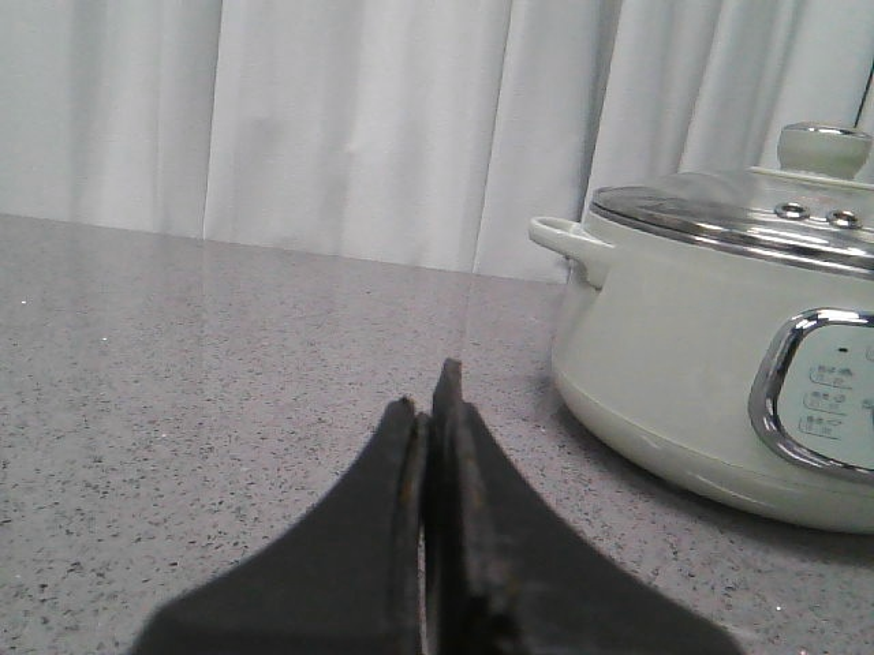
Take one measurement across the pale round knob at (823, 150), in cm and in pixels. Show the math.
True size ≈ 2.5 cm
Edge pixels: (820, 174), (827, 126)
Size in the image = √((827 − 820)² + (174 − 126)²) = 49 px
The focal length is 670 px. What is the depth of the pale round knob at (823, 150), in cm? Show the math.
Depth = focal length × true size ÷ size in the image = 670 × 2.5 ÷ 49 = 34.2 cm
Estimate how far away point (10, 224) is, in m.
0.742
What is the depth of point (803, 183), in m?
0.359
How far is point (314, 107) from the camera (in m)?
0.745
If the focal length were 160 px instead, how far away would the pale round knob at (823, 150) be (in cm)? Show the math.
Depth = focal length × true size ÷ size in the image = 160 × 2.5 ÷ 49 = 8.2 cm
